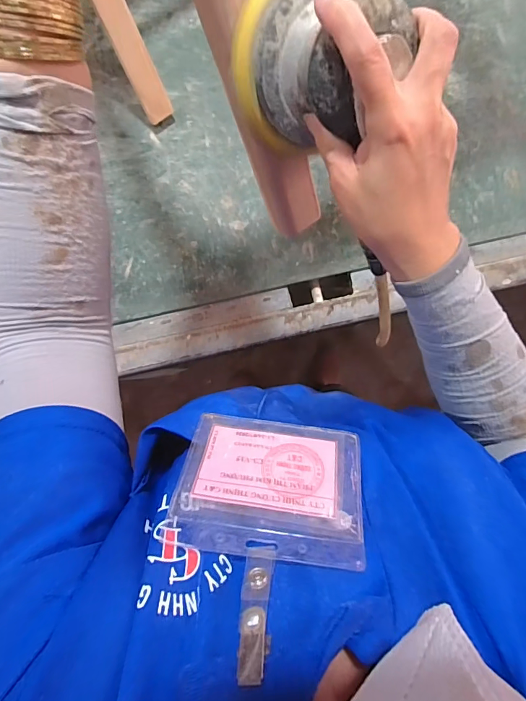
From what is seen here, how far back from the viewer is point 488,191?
0.696 metres

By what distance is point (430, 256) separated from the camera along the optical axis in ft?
0.835

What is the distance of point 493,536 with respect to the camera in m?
0.214

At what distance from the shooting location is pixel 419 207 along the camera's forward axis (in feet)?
0.793

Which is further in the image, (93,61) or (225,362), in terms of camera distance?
(225,362)

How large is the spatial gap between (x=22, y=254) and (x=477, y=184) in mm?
724

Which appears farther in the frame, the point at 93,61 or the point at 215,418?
the point at 93,61

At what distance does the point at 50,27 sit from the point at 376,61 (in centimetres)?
17.2

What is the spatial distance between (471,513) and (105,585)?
19.3cm

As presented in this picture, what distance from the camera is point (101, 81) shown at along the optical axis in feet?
2.264

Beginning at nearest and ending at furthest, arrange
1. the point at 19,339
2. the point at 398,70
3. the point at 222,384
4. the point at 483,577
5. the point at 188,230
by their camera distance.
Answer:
1. the point at 483,577
2. the point at 398,70
3. the point at 19,339
4. the point at 188,230
5. the point at 222,384

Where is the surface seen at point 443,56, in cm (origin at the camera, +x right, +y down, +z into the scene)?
(9.9, -16.2, 22.1)

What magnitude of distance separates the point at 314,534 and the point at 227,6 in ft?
1.048

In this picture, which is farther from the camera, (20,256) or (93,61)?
(93,61)

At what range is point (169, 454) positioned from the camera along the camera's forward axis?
0.897ft

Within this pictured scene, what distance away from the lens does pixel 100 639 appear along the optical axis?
0.569 feet

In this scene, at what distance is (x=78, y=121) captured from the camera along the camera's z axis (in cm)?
23.9

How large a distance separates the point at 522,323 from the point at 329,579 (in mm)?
1534

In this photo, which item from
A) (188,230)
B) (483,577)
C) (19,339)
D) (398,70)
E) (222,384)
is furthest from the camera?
(222,384)

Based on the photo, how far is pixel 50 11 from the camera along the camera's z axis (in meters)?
0.208

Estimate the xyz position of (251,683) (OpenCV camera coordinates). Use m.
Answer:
(-0.005, 0.127, 0.154)

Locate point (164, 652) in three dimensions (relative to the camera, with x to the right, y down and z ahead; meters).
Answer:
(-0.043, 0.131, 0.175)

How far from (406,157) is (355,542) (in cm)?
20.9
